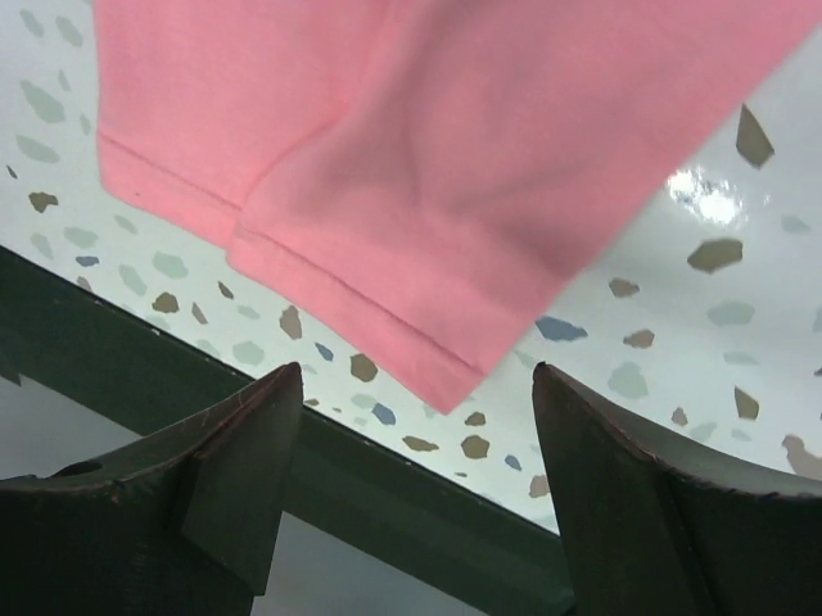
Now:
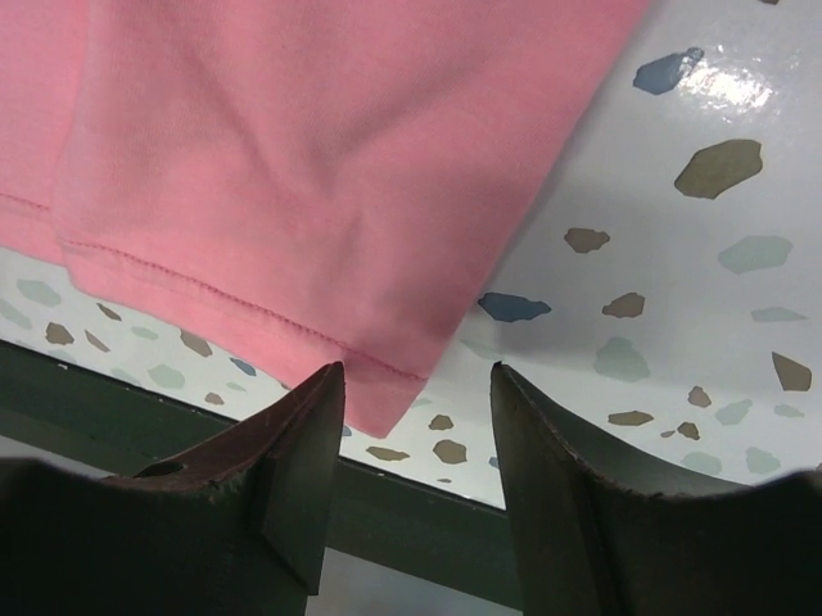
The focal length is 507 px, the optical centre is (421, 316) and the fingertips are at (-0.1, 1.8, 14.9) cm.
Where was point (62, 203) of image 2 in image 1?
[260, 204]
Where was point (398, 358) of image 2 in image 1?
[469, 355]
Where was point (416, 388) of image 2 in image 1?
[477, 382]
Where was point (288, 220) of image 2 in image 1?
[420, 243]
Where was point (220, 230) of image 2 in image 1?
[366, 240]
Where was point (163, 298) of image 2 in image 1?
[298, 283]
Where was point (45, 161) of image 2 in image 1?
[246, 172]
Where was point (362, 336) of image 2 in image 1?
[446, 334]
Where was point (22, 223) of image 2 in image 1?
[201, 211]
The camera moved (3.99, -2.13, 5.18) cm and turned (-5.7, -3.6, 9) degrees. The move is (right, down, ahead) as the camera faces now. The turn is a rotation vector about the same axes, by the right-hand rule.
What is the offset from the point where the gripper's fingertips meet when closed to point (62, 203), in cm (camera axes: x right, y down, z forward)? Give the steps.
Same point in image 1: (260, 204)
Lens distortion: small
With the camera's turn undone = (260, 204) rotated by (5.7, 3.6, -9) degrees = (271, 177)
Parallax in x = 271 - 62 = 209 px
Pixels from centre = 271 - 421 = -150 px
Depth = (focal length * move right - pixels from centre * move ahead) / parallax = (507 * 3.99 - (-150) * 5.18) / 209 = (2022.93 - (-777)) / 209 = 2799.93 / 209 = 13.4 cm
Right of the camera = (x - centre x) * depth / focal length = (62 - 421) * 13.4 / 507 = -9.5 cm
Down from the camera = (y - centre y) * depth / focal length = (203 - 316) * 13.4 / 507 = -3.0 cm
From the fingertips = (right, down, depth) - fingertips = (-9.5, -3.0, 13.4) - (-0.1, 1.8, 14.9) = (-9.4, -4.8, -1.5) cm
Between the fingers? no
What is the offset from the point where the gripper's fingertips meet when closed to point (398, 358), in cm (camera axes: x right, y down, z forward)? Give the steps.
Same point in image 1: (469, 355)
Lens distortion: small
With the camera's turn undone = (469, 355) rotated by (5.7, 3.6, -9) degrees = (503, 294)
Parallax in x = 503 - 398 = 105 px
Pixels from centre = 503 - 421 = 82 px
Depth = (focal length * move right - pixels from centre * move ahead) / parallax = (507 * 3.99 - 82 * 5.18) / 105 = (2022.93 - 424.76) / 105 = 1598.17 / 105 = 15.2 cm
Right of the camera = (x - centre x) * depth / focal length = (398 - 421) * 15.2 / 507 = -0.7 cm
Down from the camera = (y - centre y) * depth / focal length = (358 - 316) * 15.2 / 507 = 1.3 cm
From the fingertips = (right, down, depth) - fingertips = (-0.7, 1.3, 15.2) - (-0.1, 1.8, 14.9) = (-0.6, -0.5, 0.3) cm
Between the fingers? maybe
